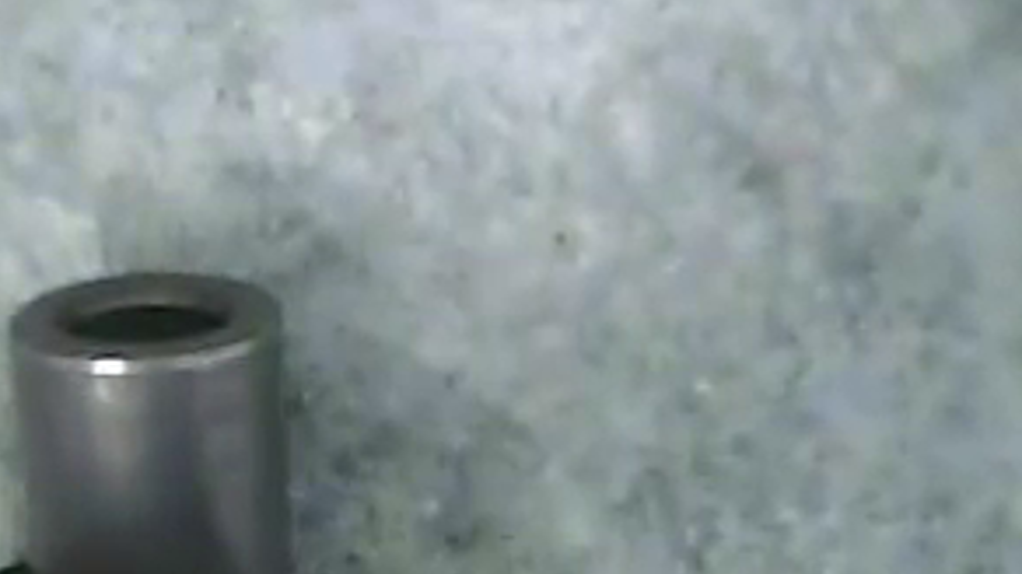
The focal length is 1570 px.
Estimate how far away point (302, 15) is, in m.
0.112
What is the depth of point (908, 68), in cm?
11.6
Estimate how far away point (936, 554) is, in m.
0.126
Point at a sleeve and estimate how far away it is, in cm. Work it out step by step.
Position in the image: (148, 516)
Edge pixels: (22, 553), (287, 537)
Size in the image = √((287 − 22)² + (553 − 537)²) = 265 px
Real size ≈ 1.8 cm
Distance from the camera = focal length × real size ÷ size in the image = 1570 × 1.8 ÷ 265 = 10.7 cm
